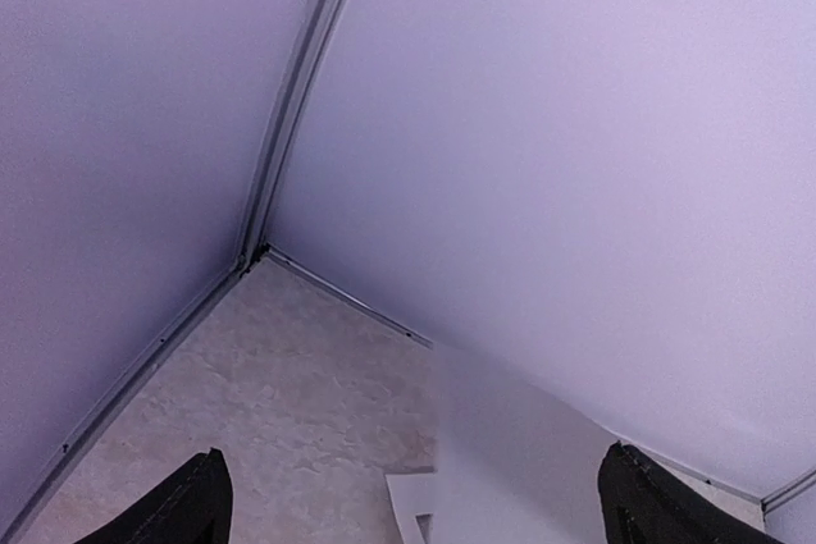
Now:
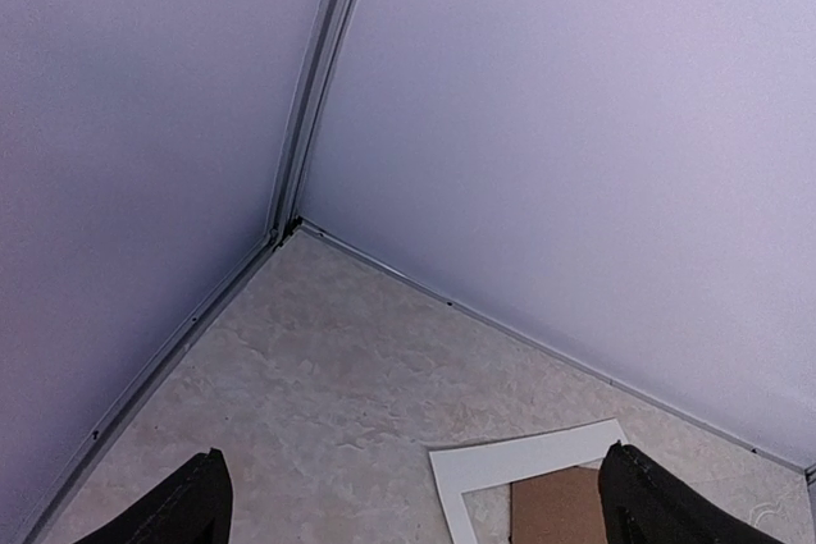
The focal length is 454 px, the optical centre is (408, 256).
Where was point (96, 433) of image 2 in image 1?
[66, 446]
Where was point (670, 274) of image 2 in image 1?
[624, 313]
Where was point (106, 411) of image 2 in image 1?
[76, 425]
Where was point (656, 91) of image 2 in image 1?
[615, 139]
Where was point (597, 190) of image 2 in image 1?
[554, 232]
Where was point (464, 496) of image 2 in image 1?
[418, 518]
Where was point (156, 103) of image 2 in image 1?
[133, 139]
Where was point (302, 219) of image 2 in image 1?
[270, 246]
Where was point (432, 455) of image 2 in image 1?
[389, 478]
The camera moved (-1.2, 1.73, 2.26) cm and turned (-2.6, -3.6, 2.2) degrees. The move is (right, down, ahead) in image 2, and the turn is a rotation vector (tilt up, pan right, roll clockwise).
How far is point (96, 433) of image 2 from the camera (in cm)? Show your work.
Match in image 1: (66, 446)
Lens distortion: too large to triangulate
Depth by eye: about 36.7 cm
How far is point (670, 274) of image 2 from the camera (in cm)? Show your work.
Match in image 1: (624, 313)
Lens distortion: too large to triangulate
Depth by eye: about 52.2 cm
